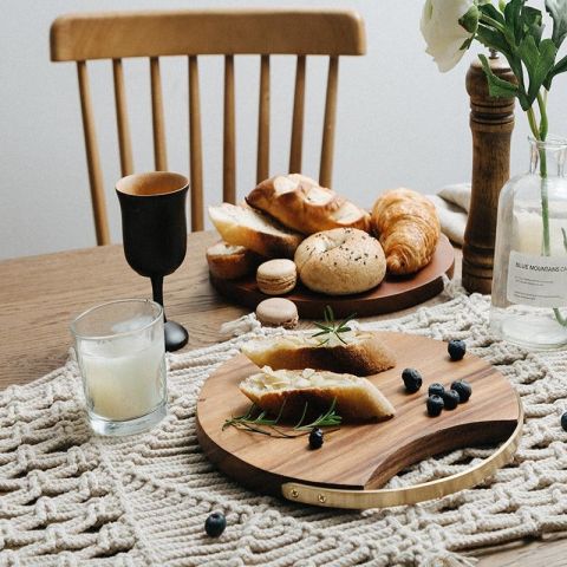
Operator: Compute the depth of the black wine goblet near (x=156, y=233) in camera coordinates. (in millimeters) Number only.
Robot: 1118
Operator: Is the rosemary sprig near (x=273, y=424) more in the foreground than the wooden pepper grinder near (x=487, y=170)? True or false?
Robot: true
Operator: The wooden pepper grinder near (x=487, y=170) from the rosemary sprig near (x=273, y=424), distance in millimeters? Number only.
Robot: 348
Operator: how far between the bread crust near (x=325, y=356) and the glass of milk near (x=122, y=365)
(in millimeters) Number only.
Robot: 157
